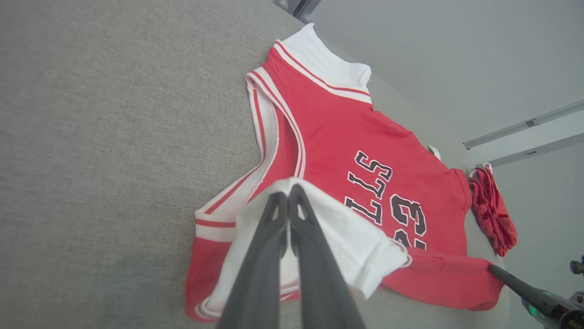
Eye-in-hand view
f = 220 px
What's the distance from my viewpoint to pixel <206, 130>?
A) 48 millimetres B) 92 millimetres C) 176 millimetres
C)

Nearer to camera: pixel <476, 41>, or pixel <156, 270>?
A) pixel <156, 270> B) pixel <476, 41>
A)

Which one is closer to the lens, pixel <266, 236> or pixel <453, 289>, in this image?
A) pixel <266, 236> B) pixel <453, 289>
A)

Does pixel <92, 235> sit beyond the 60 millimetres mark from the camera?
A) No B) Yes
B)

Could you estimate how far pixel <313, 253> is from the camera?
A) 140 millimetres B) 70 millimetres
B)

